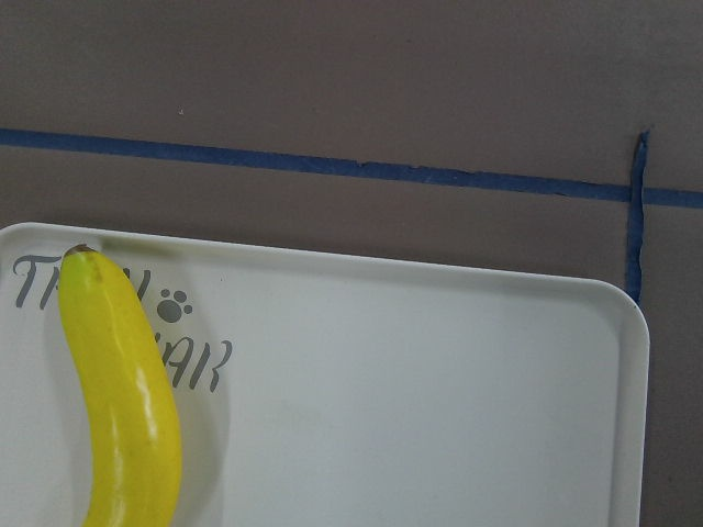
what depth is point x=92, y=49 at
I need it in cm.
30.6
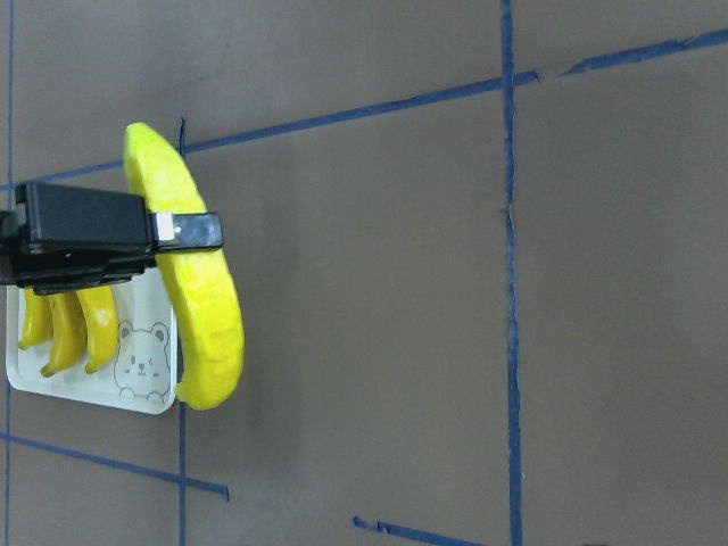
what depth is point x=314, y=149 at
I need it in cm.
54.5
